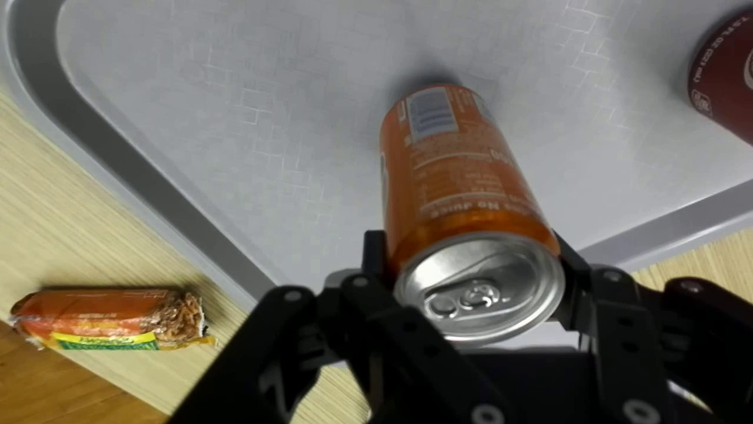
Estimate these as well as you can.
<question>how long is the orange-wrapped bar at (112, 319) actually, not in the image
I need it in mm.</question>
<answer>~123 mm</answer>
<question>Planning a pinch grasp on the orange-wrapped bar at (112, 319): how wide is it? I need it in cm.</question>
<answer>~4.2 cm</answer>
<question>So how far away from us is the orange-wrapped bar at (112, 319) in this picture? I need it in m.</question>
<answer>~0.279 m</answer>
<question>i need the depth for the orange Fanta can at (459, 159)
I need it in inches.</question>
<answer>~5.6 in</answer>
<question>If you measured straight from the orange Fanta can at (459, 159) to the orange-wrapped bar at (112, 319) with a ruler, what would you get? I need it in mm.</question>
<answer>~256 mm</answer>
